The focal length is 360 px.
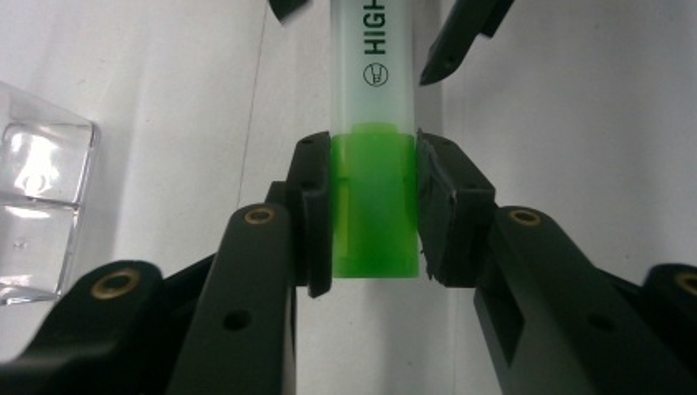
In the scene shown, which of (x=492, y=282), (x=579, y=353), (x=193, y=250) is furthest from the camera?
(x=193, y=250)

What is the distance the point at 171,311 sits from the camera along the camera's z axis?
6.7 centimetres

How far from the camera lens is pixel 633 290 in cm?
6.9

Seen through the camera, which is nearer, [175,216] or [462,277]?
[462,277]

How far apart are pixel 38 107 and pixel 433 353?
0.652 ft

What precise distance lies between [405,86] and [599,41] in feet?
0.32

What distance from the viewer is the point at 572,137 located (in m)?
0.13

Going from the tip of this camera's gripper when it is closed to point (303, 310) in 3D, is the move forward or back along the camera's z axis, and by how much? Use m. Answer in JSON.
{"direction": "forward", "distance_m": 0.033}

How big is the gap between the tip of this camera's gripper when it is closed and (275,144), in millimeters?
64

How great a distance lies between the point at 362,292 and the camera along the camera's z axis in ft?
0.45

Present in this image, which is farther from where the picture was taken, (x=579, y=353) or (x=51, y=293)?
(x=51, y=293)

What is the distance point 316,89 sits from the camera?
0.515 ft

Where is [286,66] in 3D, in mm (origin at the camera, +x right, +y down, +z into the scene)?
(-28, -59, 162)

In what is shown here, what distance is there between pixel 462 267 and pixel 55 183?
0.599ft

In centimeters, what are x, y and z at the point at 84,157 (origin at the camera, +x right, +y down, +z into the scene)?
(-12.8, -2.0, 17.1)

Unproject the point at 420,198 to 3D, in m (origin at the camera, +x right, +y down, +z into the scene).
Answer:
(0.019, 0.000, 0.094)

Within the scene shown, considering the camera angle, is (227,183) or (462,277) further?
(227,183)

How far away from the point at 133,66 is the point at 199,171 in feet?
0.23

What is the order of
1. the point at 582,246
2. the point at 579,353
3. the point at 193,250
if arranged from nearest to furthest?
the point at 579,353 → the point at 582,246 → the point at 193,250

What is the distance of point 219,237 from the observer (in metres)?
0.15

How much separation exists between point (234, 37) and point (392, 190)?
12.8cm

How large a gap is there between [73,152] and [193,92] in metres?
0.06

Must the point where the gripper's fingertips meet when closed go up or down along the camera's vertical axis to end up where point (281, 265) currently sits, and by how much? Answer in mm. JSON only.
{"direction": "down", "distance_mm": 17}

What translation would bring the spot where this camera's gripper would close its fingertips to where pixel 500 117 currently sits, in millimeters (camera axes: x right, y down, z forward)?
(55, -27, 32)

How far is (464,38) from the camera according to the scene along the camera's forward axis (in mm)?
102

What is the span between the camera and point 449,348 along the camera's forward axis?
0.13 meters

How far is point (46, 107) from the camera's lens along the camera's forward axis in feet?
0.53
